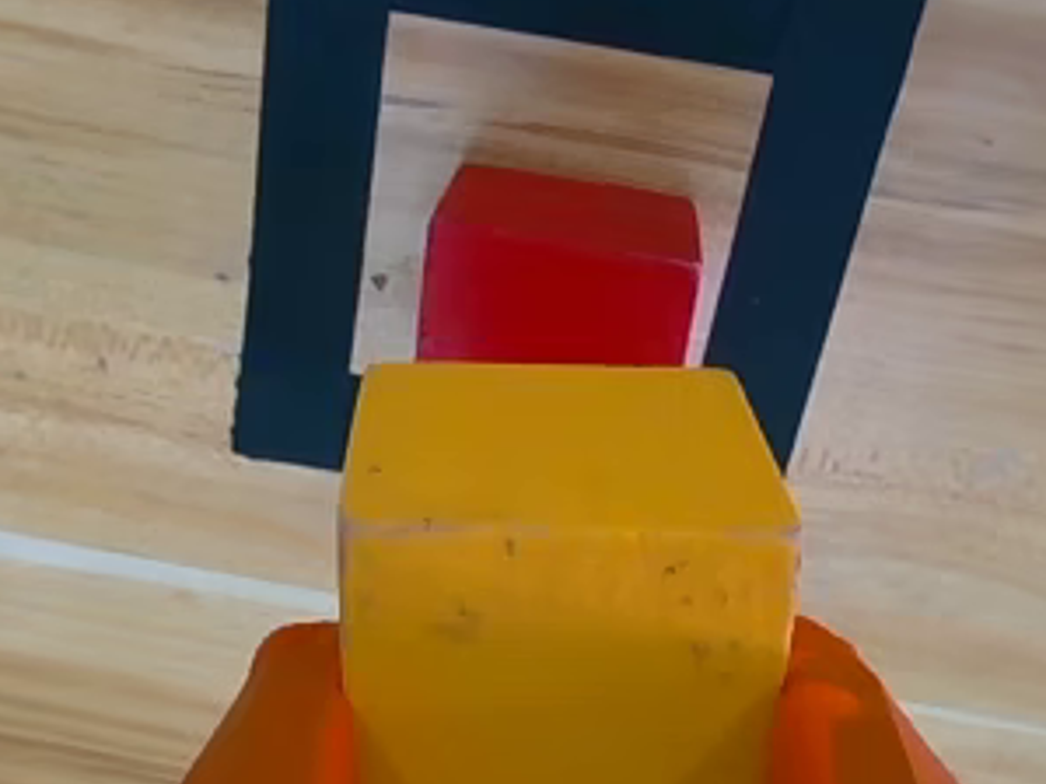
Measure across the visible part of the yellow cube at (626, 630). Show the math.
Actual span ≈ 4.1 cm
Opposite edges: (344, 630), (788, 630)
Span in pixels = 788 - 344 = 444 px
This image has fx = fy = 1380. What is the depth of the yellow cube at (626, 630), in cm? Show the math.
Depth = focal length * actual span / span in pixels = 1380 * 4.1 / 444 = 12.7 cm
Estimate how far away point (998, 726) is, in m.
0.27
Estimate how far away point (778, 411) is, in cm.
24.6
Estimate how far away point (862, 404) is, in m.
0.24
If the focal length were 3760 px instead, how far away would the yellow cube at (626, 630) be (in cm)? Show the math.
Depth = focal length * actual span / span in pixels = 3760 * 4.1 / 444 = 34.7 cm
